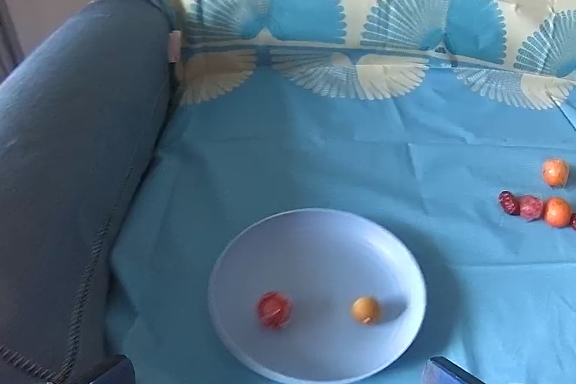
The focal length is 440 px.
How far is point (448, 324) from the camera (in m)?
0.39
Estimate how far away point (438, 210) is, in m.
0.49
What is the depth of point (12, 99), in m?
0.39
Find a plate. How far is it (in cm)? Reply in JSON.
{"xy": [390, 261], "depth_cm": 42.3}
